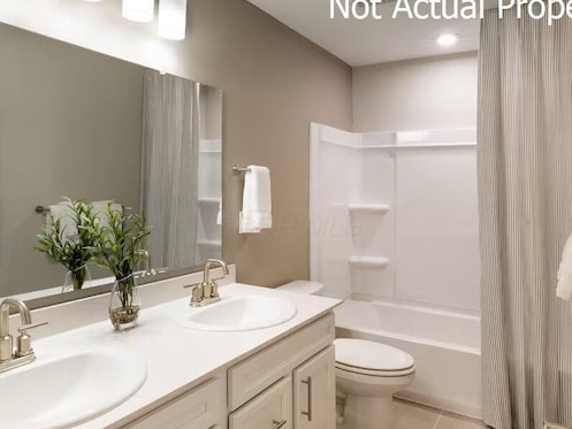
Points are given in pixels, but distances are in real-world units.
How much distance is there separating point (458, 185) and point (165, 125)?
230cm

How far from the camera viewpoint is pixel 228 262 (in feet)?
7.32

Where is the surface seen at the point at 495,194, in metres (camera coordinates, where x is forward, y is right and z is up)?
(2.39, 1.19, 0.11)

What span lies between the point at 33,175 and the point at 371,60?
8.91ft

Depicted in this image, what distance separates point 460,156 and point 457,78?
1.92 ft

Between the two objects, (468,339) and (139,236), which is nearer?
(139,236)

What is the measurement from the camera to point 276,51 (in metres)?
2.60

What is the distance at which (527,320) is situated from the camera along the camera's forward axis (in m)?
2.34

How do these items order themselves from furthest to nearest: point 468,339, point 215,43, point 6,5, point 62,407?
point 468,339, point 215,43, point 6,5, point 62,407

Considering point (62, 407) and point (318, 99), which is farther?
point (318, 99)

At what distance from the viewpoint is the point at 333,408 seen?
6.25ft

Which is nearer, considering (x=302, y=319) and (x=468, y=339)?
(x=302, y=319)

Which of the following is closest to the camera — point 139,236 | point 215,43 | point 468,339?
point 139,236

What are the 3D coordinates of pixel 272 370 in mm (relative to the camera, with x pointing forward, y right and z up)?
(1459, -48, -547)

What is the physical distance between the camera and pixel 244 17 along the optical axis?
2.32 meters

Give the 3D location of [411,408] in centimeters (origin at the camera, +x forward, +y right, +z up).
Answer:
(263, 79, -123)

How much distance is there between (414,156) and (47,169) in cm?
268

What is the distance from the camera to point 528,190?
2.32m

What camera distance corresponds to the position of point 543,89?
2.29 m

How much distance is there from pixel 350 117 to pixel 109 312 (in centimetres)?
268

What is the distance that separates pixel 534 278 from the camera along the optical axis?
232 cm

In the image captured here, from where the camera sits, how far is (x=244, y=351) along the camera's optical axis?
1.29 metres

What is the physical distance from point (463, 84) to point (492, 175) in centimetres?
108
